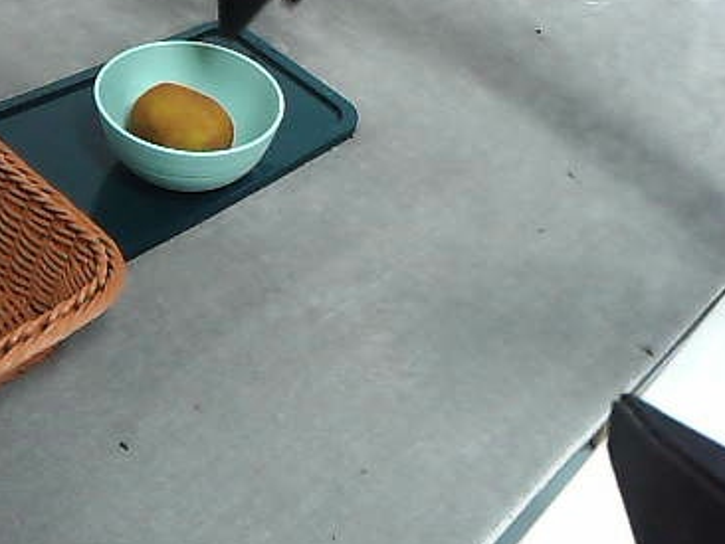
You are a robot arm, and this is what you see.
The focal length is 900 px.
pixel (700, 529) camera depth: 10.5 cm
estimated 3D distance, pixel (155, 14) to pixel (533, 224): 34.6 cm
yellowish fruit (x, y): (181, 115)
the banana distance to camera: No banana in view
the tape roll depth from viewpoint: Tape roll not found
